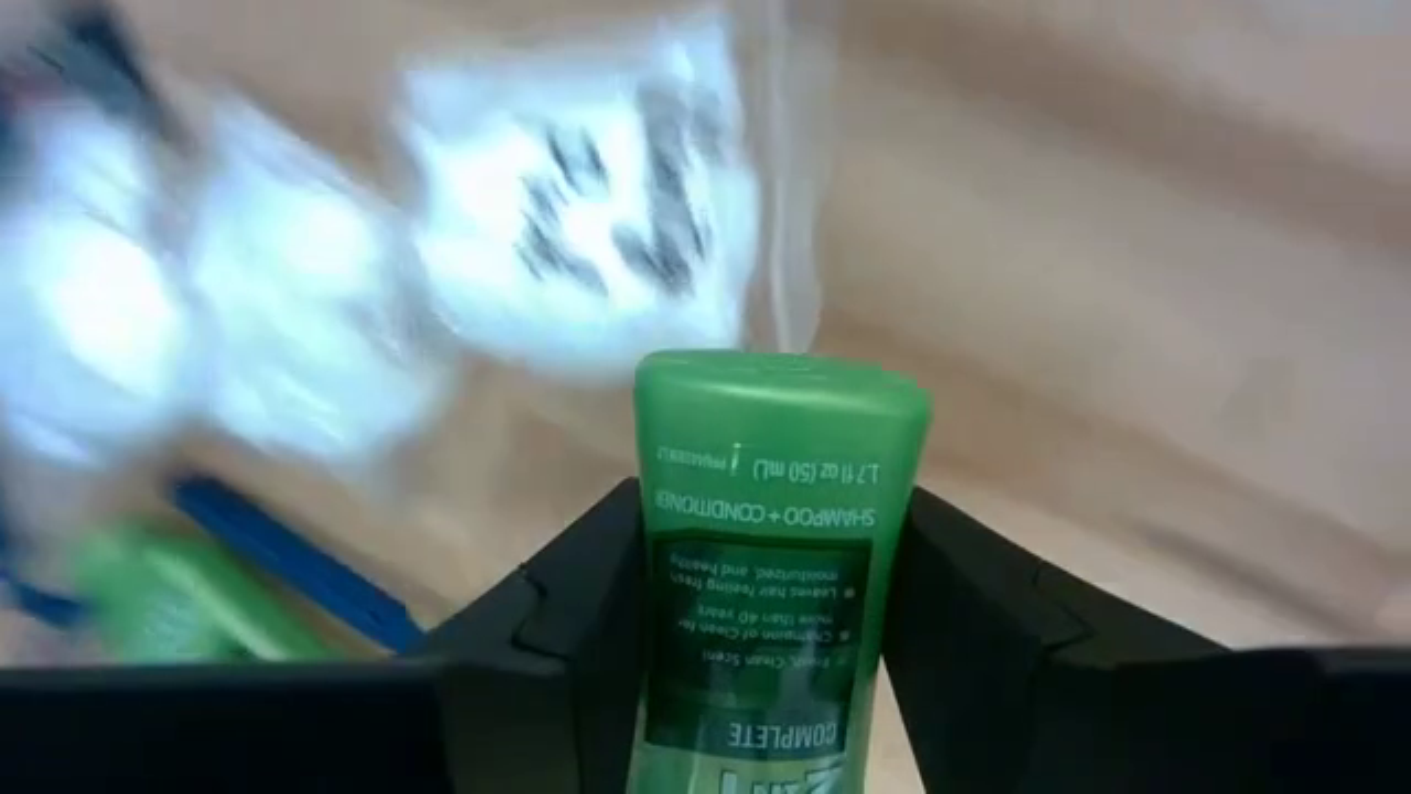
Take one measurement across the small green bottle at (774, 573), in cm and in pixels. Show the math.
Real span ≈ 2.8 cm
Endpoints: (647, 571), (889, 576)
Span in pixels = sqrt((889 - 647)^2 + (576 - 571)^2) = 242 px
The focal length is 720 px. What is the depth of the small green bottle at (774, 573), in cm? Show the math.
Depth = focal length * real span / span in pixels = 720 * 2.8 / 242 = 8.3 cm
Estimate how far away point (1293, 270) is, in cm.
15.6
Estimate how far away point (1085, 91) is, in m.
0.159
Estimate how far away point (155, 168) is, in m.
0.190
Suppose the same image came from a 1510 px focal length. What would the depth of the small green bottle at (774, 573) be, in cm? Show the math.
Depth = focal length * real span / span in pixels = 1510 * 2.8 / 242 = 17.5 cm
